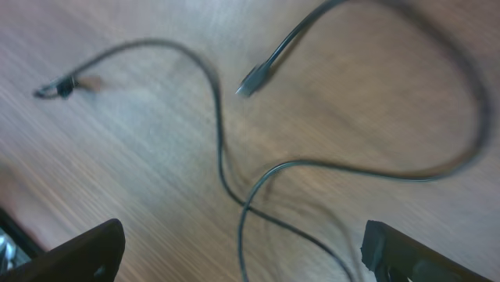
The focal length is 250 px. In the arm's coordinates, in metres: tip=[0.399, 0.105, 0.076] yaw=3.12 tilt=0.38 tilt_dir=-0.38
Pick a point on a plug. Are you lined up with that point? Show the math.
Plug: at (251, 81)
Going straight down, the gripper lands at: (294, 155)
Error right in the image ~ -0.031 m
Error up in the image ~ 0.049 m
Image right, in the arm's axes = (cos(yaw), sin(yaw)) = (cos(3.12), sin(3.12)) = (-1.000, 0.022)
Image up, in the arm's axes = (-sin(yaw), cos(yaw)) = (-0.022, -1.000)
Move = error right * image right + error up * image up = -0.031 * (-1.000, 0.022) + 0.049 * (-0.022, -1.000) = (0.030, -0.050) m
Target = tip + move = (0.399, 0.105) + (0.030, -0.050) = (0.429, 0.055) m
Length of the move = sqrt(0.030**2 + (-0.050)**2) = 0.058 m
Lined up (within 0.02 m)? 0.058 >= 0.02, so no
